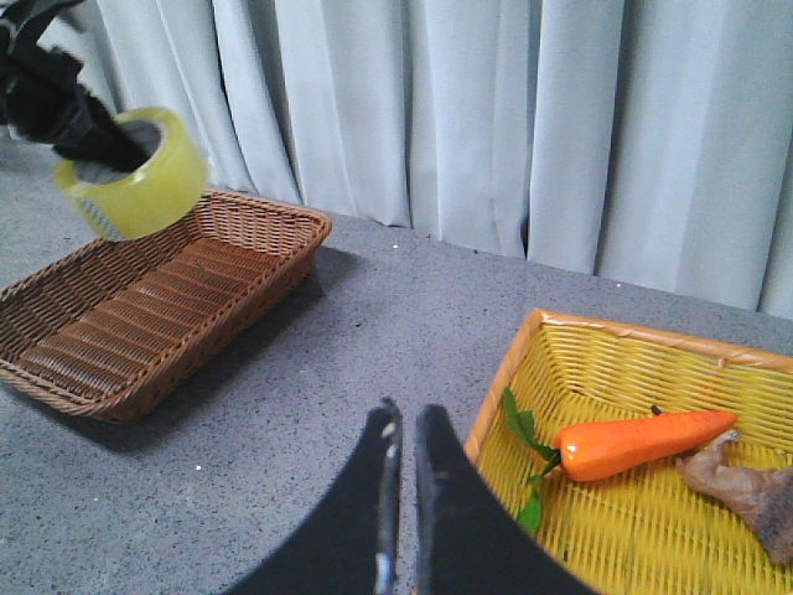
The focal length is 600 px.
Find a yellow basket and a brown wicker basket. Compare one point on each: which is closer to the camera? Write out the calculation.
Yellow basket: pixel (635, 532), depth: about 42.1 cm
Brown wicker basket: pixel (112, 325), depth: about 64.9 cm
Depths: 42.1 < 64.9
Closer: yellow basket
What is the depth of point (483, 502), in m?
0.079
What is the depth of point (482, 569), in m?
0.065
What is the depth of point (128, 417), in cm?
52.6
